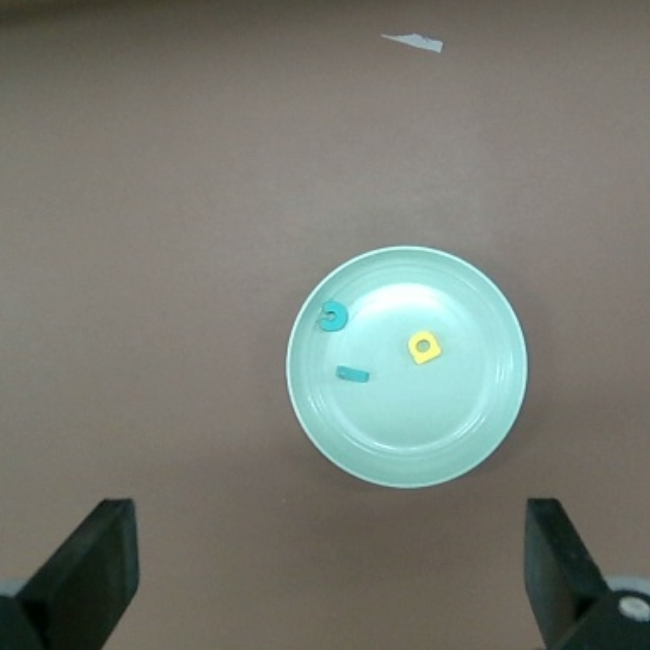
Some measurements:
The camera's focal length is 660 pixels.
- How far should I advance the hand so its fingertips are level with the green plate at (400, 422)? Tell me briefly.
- 15.2 in.
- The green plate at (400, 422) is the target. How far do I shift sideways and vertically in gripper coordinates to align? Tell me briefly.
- Go 1.3 in to the right and 4.2 in down.
